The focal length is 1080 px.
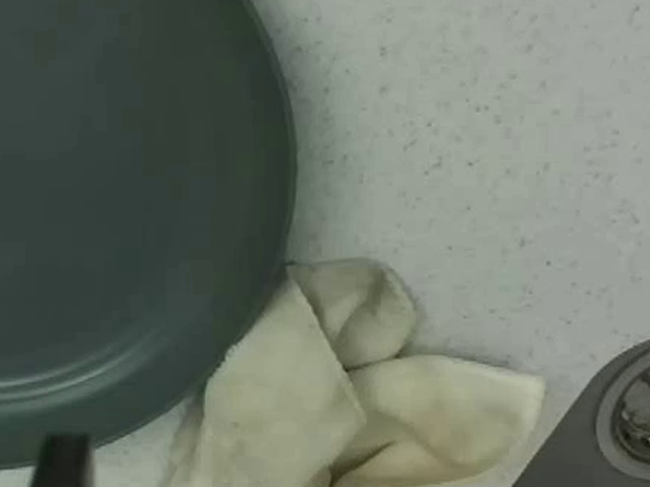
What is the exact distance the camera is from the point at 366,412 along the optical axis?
1.509ft

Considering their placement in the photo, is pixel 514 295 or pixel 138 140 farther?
pixel 514 295

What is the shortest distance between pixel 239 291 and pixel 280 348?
0.090ft

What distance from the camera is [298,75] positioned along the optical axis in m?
0.413

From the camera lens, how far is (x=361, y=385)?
457 millimetres

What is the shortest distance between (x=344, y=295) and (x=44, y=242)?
0.399ft

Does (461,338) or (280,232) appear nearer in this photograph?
(280,232)

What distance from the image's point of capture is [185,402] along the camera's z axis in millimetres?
471

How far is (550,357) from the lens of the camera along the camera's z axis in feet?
1.614

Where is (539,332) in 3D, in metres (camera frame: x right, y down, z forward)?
(0.092, 0.039, 0.484)

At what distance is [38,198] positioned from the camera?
409mm

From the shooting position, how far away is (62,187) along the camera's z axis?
0.409 meters

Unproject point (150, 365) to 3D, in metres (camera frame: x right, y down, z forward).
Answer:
(-0.071, 0.050, 0.434)

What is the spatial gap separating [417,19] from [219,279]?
0.122 metres

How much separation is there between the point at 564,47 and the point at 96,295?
0.667 feet

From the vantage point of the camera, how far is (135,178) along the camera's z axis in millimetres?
412

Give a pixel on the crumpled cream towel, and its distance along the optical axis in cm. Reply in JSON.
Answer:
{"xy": [276, 431], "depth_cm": 42.4}

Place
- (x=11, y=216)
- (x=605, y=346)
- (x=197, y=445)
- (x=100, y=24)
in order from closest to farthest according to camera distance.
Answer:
(x=100, y=24) < (x=11, y=216) < (x=197, y=445) < (x=605, y=346)
